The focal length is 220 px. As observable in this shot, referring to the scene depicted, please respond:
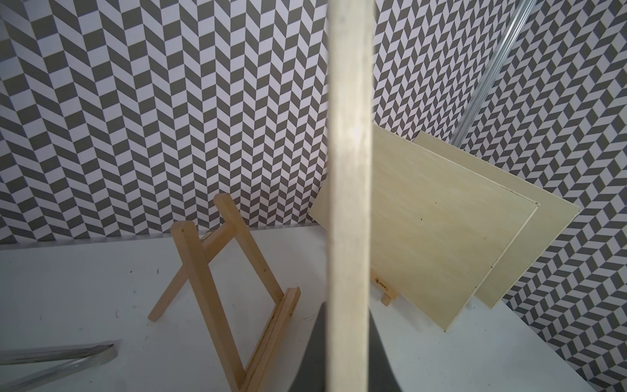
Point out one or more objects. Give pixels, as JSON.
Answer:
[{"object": "unfolded easel", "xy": [217, 278]}]

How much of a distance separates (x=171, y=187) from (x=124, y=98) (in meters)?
0.19

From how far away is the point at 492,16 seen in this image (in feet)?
2.15

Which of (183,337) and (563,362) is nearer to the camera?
(183,337)

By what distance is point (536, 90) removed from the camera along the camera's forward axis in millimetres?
648

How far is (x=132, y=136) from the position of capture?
1.448ft

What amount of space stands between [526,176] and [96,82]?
109.4 centimetres

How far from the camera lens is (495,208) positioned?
15.30 inches

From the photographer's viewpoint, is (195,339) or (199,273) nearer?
(199,273)

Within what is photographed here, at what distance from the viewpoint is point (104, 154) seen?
438 mm

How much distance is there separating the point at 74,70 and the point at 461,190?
27.85 inches

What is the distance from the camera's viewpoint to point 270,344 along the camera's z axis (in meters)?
0.36

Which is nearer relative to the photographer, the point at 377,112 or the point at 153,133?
the point at 153,133

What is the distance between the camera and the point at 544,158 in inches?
25.40

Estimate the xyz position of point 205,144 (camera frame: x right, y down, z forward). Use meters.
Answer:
(-0.267, -0.117, 0.505)

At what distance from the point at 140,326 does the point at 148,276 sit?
114 mm

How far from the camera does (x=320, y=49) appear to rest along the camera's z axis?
50.6 cm

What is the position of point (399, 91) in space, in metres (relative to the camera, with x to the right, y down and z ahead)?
(0.235, -0.301, 0.653)
